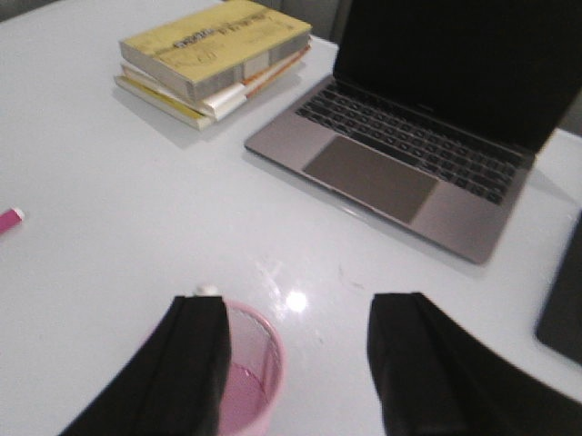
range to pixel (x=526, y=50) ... 51 centimetres.
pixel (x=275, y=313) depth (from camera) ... 40 centimetres.
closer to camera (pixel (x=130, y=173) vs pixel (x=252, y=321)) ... Pixel (x=252, y=321).
